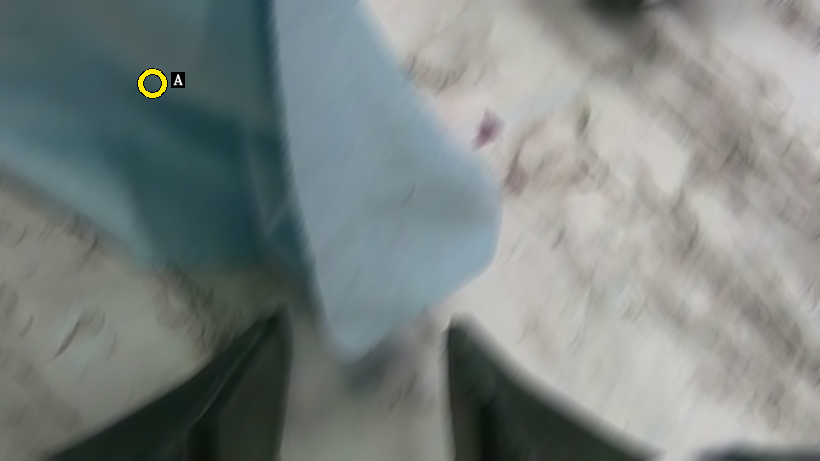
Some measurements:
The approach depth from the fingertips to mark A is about 0.014 m.
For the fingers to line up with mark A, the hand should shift 0.033 m left.
